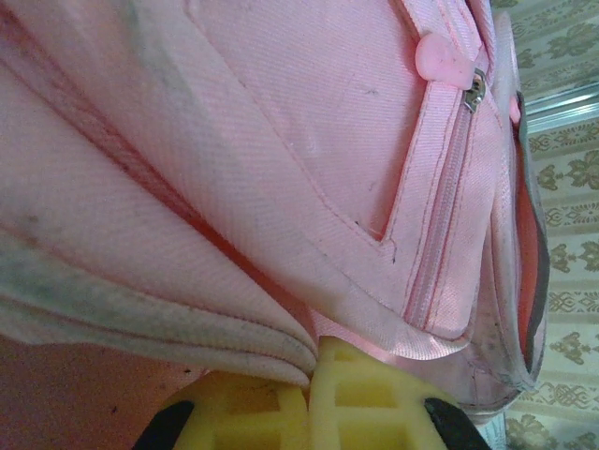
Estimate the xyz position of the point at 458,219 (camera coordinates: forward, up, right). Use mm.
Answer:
(130, 2, 55)

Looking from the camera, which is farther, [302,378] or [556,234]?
[556,234]

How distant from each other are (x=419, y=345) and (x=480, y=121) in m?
0.102

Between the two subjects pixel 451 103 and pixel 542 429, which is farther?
pixel 542 429

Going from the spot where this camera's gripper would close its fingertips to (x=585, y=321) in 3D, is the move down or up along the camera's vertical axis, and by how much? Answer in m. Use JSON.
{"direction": "down", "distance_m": 0.113}

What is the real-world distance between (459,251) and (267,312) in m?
0.085

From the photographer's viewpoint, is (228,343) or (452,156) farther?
(452,156)

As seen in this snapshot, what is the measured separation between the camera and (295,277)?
7.8 cm

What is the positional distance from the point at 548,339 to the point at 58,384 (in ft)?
2.282

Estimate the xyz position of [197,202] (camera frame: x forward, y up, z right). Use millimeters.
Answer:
(66, 4, -19)

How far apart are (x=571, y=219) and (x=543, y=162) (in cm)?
11.3

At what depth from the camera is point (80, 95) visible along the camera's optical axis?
0.057m

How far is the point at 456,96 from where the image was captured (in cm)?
15.2

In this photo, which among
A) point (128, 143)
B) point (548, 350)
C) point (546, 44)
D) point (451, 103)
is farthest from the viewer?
point (548, 350)

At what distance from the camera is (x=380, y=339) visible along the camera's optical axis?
0.095 metres

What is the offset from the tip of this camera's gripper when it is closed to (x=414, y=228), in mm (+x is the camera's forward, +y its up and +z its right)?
(27, 33, 35)

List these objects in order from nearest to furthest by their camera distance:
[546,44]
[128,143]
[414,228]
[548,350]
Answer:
[128,143] < [414,228] < [546,44] < [548,350]

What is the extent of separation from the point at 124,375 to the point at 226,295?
0.101 feet

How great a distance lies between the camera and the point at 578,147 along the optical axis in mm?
612

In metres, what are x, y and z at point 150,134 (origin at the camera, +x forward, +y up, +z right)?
(0.060, 0.015, -0.025)

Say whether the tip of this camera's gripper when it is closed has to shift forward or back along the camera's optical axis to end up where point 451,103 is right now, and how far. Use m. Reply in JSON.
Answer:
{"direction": "forward", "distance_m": 0.055}

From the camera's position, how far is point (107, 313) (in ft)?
0.166

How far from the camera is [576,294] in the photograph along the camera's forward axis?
1.876 ft

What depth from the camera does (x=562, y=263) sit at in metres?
0.592

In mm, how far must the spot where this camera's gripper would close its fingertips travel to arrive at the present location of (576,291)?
649

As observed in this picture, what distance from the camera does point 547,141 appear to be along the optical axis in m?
0.644

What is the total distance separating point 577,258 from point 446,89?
588 millimetres
